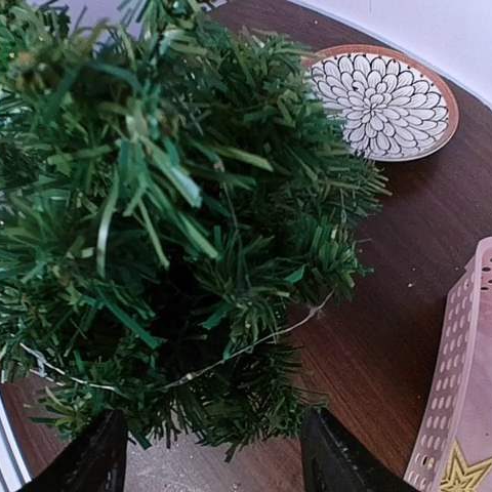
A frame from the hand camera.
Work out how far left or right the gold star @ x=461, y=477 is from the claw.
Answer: 20.4 cm to the right
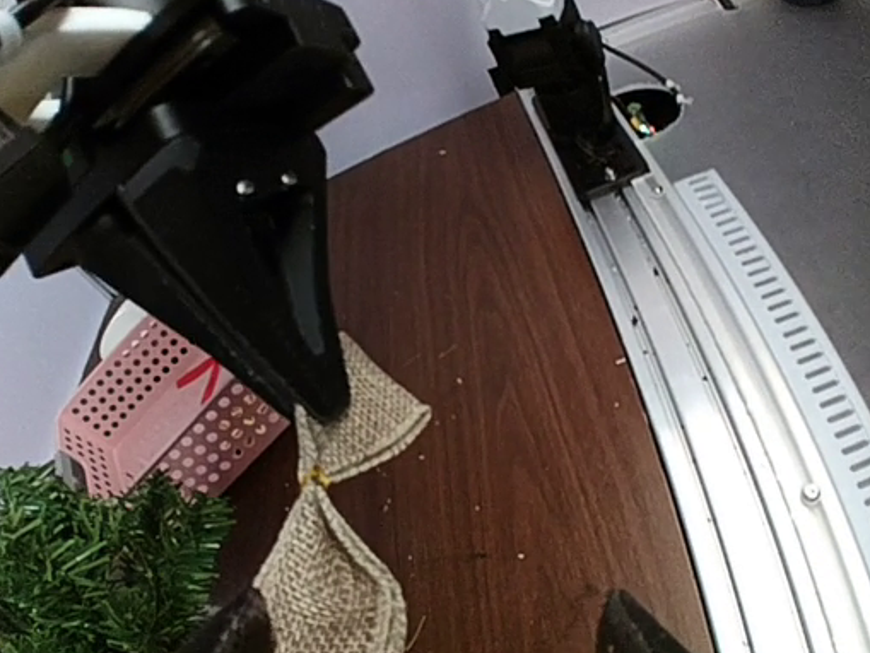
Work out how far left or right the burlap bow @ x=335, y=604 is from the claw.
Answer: 2.0 cm to the left
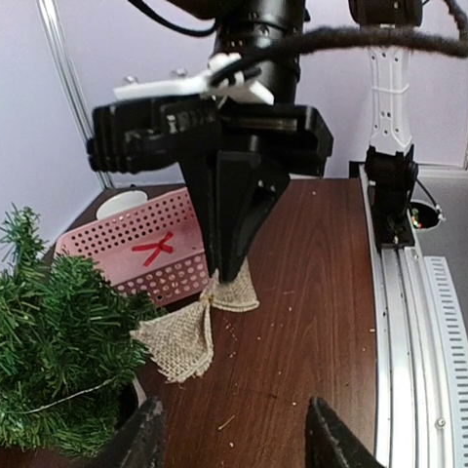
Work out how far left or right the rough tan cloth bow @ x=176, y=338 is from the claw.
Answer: 2.7 cm to the left
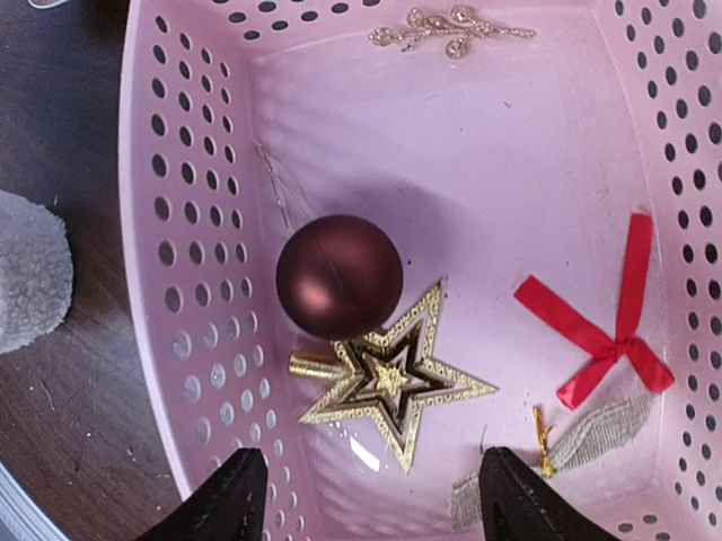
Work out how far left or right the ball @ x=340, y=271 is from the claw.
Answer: 1.1 cm to the left
